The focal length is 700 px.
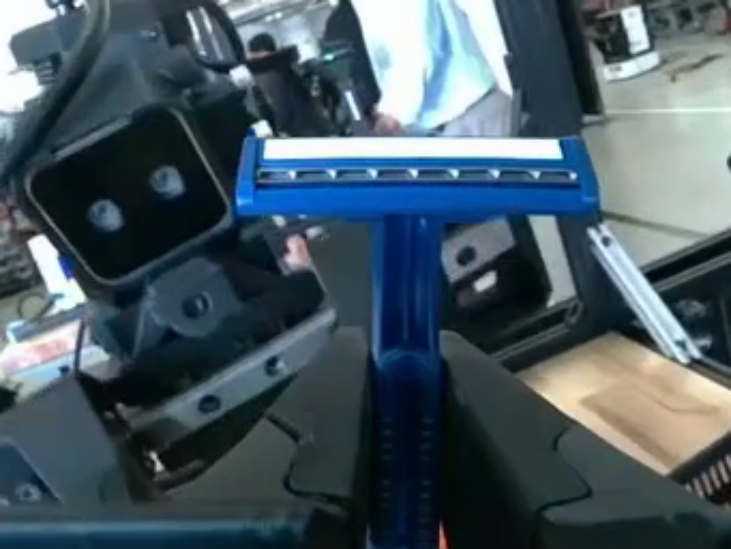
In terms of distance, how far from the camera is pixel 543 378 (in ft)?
2.314

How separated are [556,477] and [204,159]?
0.148 meters

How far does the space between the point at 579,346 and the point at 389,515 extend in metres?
0.696

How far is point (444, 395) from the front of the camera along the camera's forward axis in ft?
0.285

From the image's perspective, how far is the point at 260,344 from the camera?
198mm

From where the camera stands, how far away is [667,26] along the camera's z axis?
4560mm

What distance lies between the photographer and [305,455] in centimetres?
6.7

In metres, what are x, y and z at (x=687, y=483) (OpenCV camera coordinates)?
(0.195, 0.127, 0.431)

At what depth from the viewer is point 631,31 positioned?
179.14 inches

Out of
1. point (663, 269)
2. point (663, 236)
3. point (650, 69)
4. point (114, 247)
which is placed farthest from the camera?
point (650, 69)

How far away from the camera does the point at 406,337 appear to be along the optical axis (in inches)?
3.57

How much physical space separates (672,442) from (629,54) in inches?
180.23

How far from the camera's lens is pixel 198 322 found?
0.635ft

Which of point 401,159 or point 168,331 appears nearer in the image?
point 401,159

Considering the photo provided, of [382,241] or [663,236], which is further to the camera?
[663,236]

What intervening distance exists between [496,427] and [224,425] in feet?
0.442

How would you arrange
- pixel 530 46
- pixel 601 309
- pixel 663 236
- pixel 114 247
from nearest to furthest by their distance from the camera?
pixel 114 247 < pixel 530 46 < pixel 601 309 < pixel 663 236

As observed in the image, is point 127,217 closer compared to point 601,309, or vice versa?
point 127,217

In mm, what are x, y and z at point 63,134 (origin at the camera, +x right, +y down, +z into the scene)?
(-84, -39, 187)

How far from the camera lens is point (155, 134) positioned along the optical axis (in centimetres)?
18.2

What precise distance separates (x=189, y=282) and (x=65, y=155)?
0.047m

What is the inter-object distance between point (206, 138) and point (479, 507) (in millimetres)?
143

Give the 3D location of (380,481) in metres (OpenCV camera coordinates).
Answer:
(0.002, 0.026, 0.089)
